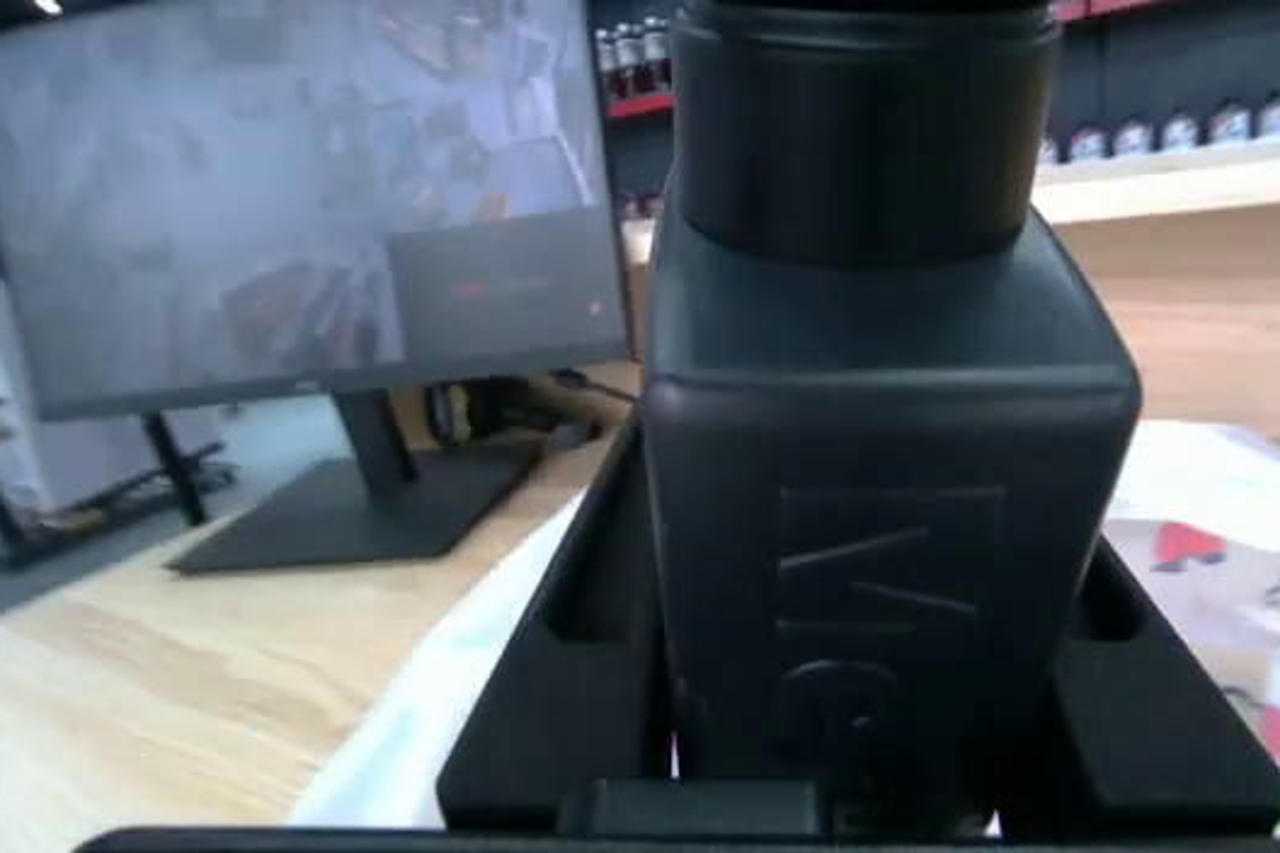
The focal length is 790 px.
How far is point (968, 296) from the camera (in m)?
0.061
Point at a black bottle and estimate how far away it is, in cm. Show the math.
Position in the image: (893, 391)
Edge pixels: (643, 416), (1133, 424)
Span in the image = sqrt((1133 - 643)^2 + (424 - 416)^2) = 490 px
Real span ≈ 3.5 cm
Depth = focal length * real span / span in the image = 790 * 3.5 / 490 = 5.6 cm
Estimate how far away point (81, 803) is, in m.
0.371
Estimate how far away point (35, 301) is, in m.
0.581
